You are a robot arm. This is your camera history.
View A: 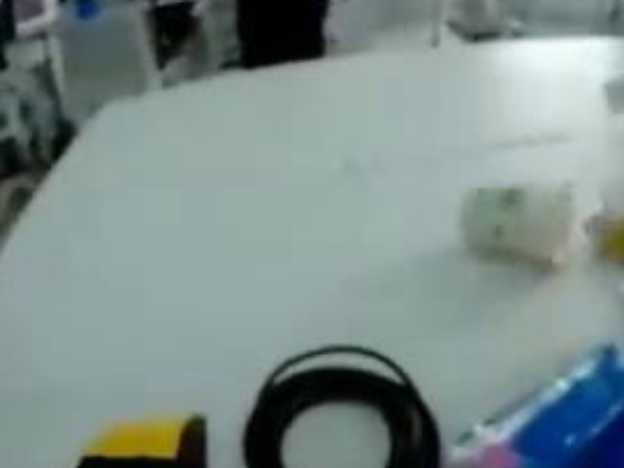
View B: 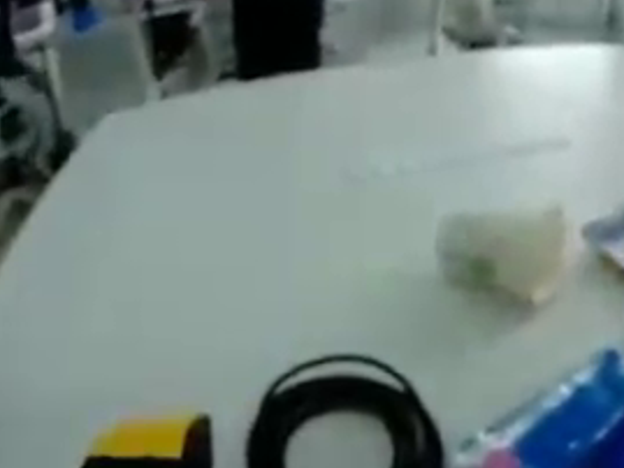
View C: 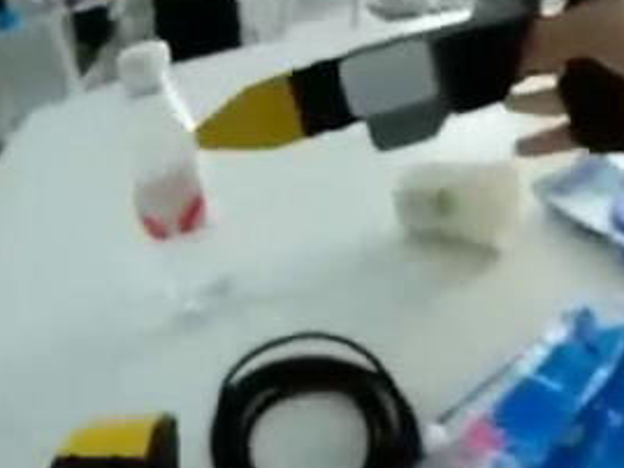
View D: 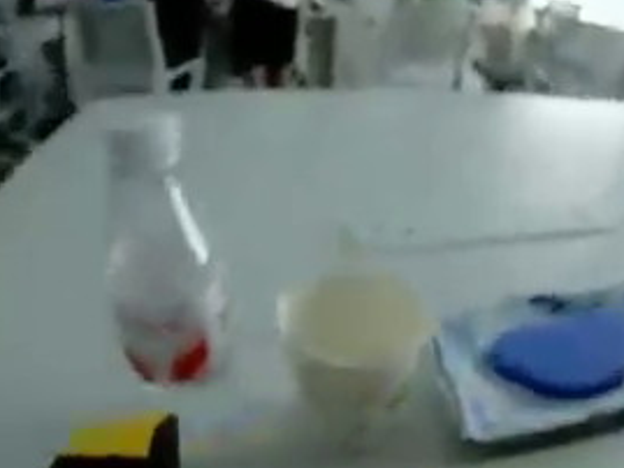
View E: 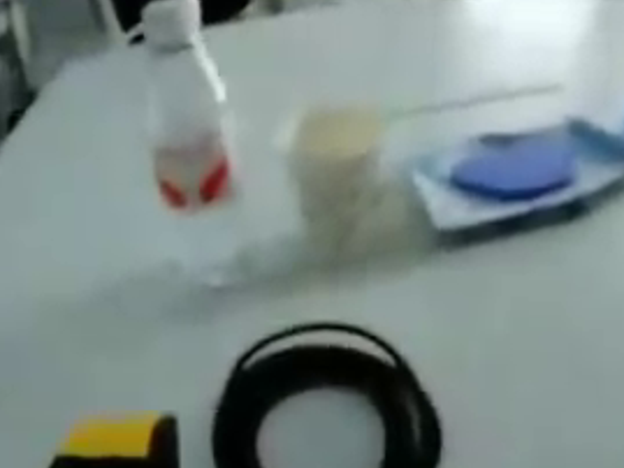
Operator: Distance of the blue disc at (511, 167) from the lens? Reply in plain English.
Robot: About 14.5 inches from the camera.
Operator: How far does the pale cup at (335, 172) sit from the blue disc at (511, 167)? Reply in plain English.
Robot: Straight line: 6.7 inches.
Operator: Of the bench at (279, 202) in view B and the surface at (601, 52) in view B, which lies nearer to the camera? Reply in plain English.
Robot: The bench at (279, 202) in view B is closer.
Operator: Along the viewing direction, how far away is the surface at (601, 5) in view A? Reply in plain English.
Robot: 83.0 inches.
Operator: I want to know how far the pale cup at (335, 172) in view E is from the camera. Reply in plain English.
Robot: It's roughly 11.0 inches from the lens.
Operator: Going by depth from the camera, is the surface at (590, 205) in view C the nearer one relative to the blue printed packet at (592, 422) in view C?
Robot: no
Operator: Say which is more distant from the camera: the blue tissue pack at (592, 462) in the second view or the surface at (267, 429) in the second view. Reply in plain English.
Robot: That would be the surface at (267, 429) in the second view.
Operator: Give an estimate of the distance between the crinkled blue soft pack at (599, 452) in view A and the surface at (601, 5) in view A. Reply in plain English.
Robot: Around 107.2 inches, point to point.
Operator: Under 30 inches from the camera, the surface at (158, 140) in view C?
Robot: yes
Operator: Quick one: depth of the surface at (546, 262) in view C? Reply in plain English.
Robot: About 12.5 inches from the camera.
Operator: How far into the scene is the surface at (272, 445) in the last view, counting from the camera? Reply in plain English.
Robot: It's 8.8 inches away.
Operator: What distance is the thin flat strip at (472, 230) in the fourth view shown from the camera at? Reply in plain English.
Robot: Depth: 18.1 inches.
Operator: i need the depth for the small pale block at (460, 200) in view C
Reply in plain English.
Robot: The small pale block at (460, 200) in view C sits about 12.2 inches away.
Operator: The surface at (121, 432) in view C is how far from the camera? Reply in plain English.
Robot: Roughly 4.0 inches.
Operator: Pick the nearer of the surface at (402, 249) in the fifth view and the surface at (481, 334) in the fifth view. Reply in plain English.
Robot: The surface at (481, 334) in the fifth view is in front.
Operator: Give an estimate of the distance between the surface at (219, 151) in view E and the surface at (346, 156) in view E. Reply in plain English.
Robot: They're about 2.9 inches apart.
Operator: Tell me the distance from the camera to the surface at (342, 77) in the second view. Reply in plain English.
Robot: 38.9 inches.
